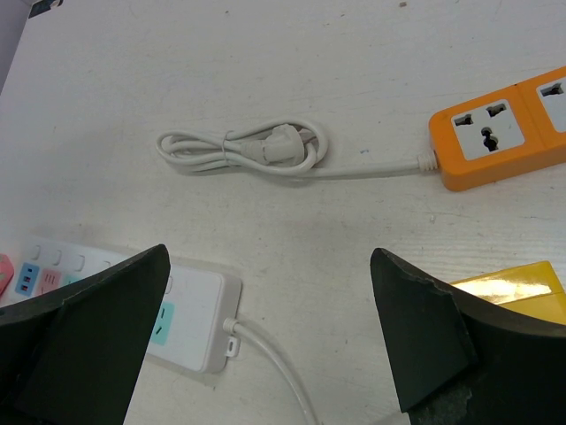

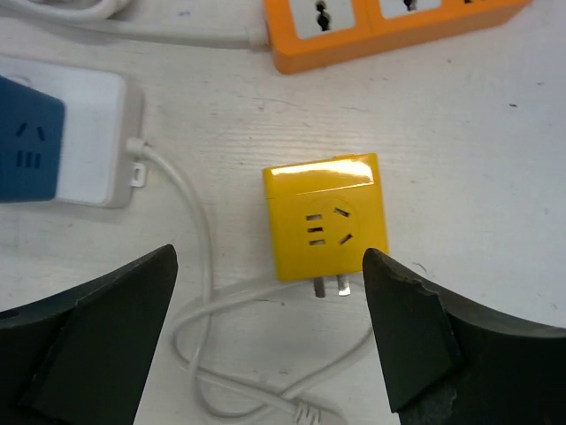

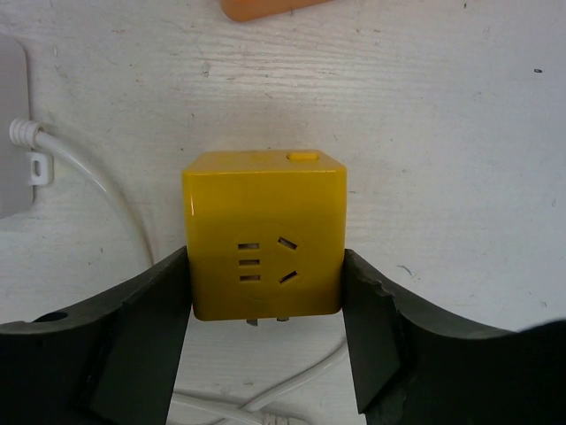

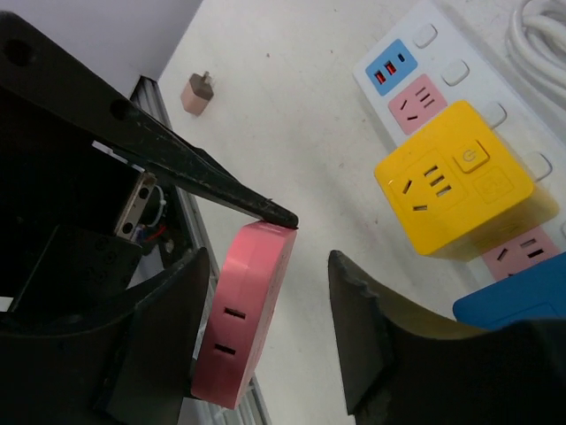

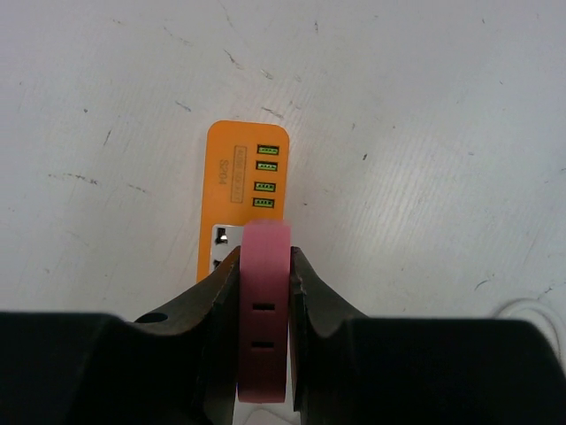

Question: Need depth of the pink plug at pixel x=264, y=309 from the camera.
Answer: 0.114m, roughly.

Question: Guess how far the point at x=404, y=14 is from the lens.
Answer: 0.230m, roughly.

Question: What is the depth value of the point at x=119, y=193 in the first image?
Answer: Depth: 0.407m.

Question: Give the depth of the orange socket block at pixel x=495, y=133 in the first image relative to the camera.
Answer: 0.212m or so.

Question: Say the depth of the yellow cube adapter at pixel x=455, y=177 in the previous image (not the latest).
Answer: About 0.165m.

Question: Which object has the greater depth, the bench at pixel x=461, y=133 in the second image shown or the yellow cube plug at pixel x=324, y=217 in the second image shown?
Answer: The bench, it's more distant.

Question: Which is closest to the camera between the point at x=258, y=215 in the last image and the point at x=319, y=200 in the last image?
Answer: Pretty sure it's the point at x=258, y=215 in the last image.

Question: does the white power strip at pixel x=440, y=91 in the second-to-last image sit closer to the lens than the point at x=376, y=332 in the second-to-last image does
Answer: no

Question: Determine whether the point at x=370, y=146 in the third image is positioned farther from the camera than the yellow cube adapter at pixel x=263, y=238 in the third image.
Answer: yes

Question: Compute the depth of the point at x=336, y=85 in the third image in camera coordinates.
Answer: Approximately 0.168m.

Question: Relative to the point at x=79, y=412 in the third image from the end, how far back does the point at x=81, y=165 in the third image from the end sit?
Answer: Something like 0.098m.

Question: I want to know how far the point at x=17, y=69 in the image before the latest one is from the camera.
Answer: Somewhere near 0.106m.

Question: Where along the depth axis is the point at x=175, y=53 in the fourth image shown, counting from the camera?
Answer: I'd say 0.627m.

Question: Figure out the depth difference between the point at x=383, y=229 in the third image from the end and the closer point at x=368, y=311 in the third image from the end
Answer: My estimate is 0.092m.

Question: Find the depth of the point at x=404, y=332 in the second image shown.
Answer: Around 0.100m.

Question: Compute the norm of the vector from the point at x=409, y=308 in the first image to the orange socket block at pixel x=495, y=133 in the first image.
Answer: Estimated: 0.162m.

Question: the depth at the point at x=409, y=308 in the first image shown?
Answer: About 0.107m from the camera.

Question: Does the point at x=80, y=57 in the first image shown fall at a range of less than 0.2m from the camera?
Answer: no

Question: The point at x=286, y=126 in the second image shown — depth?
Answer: I'd say 0.227m.

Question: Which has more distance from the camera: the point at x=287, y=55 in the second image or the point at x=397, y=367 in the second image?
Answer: Farther: the point at x=287, y=55 in the second image

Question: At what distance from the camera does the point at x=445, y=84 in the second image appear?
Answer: Close to 0.225m.

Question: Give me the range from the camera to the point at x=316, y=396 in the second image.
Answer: Approximately 0.242m.

